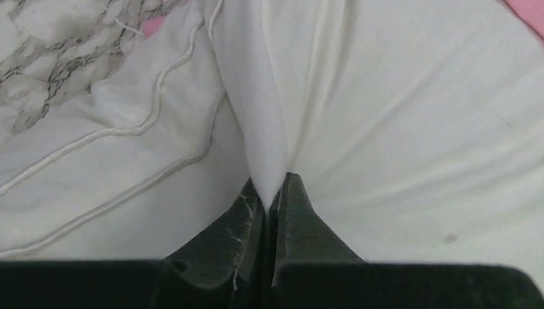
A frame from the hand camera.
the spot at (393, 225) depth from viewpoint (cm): 15.7
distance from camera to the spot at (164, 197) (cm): 19.6
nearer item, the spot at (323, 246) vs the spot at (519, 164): spot at (323, 246)
